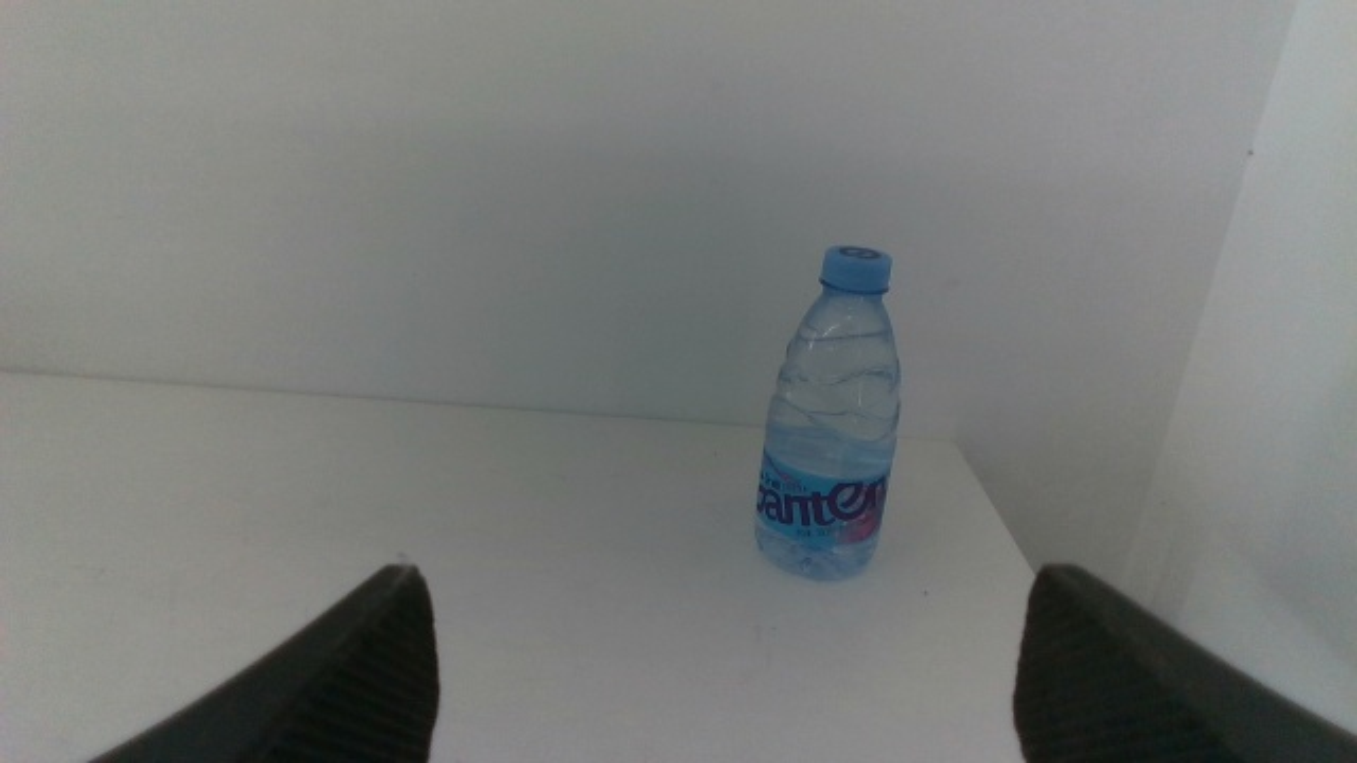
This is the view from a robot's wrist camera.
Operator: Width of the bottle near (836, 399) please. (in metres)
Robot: 0.060
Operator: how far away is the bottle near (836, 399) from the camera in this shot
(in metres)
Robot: 0.440
